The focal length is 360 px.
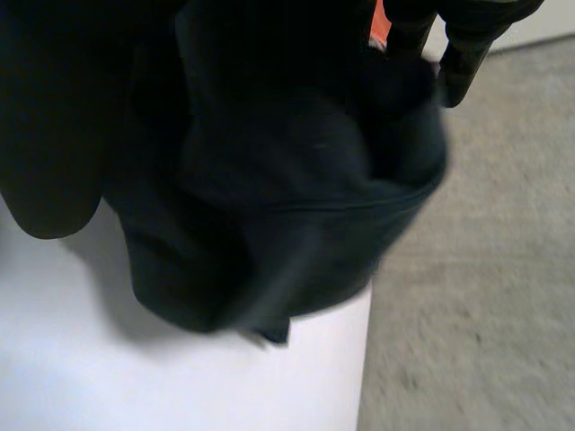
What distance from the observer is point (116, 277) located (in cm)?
16.7

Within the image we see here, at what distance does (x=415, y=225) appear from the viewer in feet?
2.204

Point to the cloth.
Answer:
(296, 197)

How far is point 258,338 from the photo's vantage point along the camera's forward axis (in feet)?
0.920
